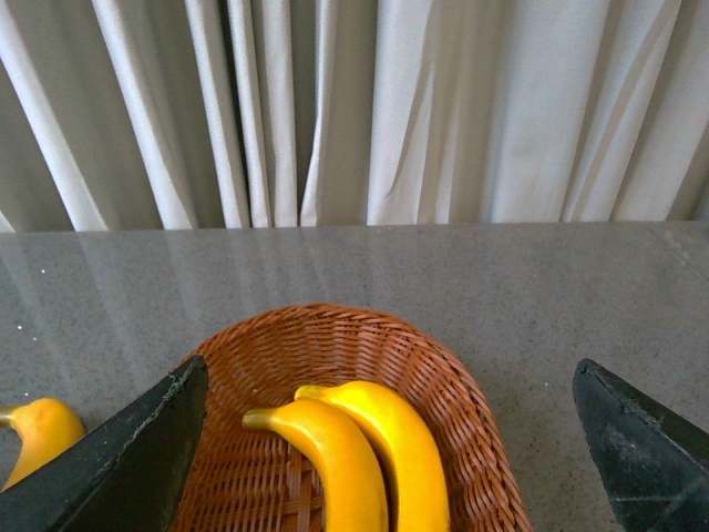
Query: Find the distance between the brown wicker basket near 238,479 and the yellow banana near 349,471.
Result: 95 mm
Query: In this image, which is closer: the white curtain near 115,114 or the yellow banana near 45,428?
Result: the yellow banana
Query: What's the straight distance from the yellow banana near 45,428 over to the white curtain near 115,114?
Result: 450 mm
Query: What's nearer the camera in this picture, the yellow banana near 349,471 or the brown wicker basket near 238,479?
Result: the yellow banana
